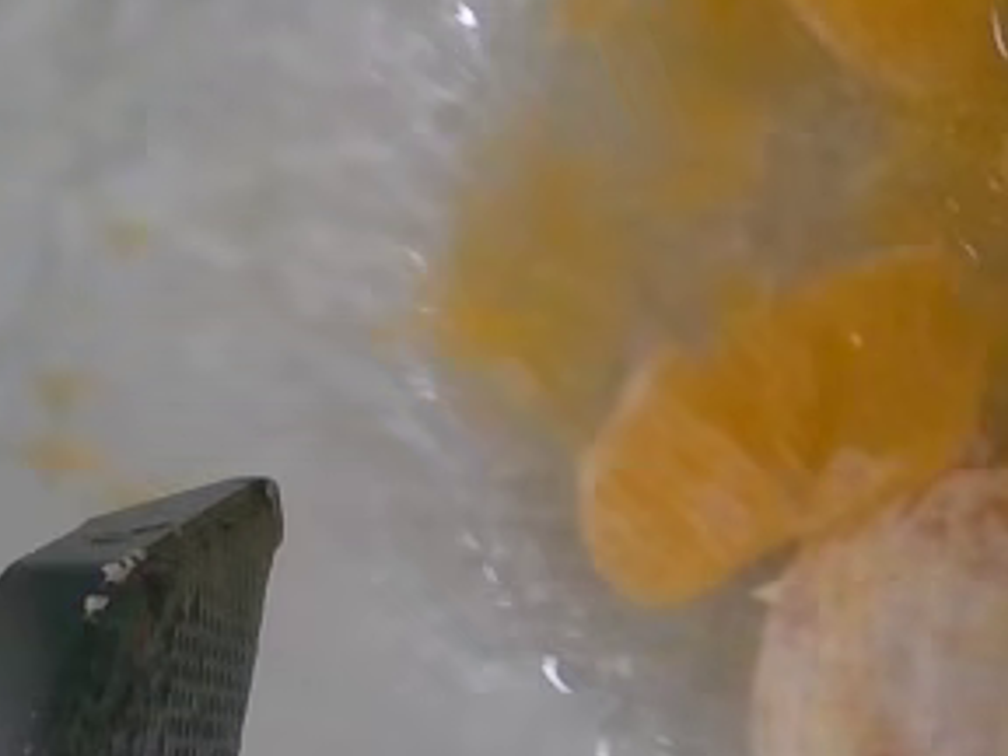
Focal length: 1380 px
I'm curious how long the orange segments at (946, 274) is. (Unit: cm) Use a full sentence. The length of the orange segments at (946, 274) is about 4.7 centimetres.
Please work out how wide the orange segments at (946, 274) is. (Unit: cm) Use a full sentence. To fit around the orange segments at (946, 274), the fingers should spread 2.5 centimetres.
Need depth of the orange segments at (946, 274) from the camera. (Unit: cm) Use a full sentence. Relative to the camera, the orange segments at (946, 274) sits at a depth of 13.3 centimetres.
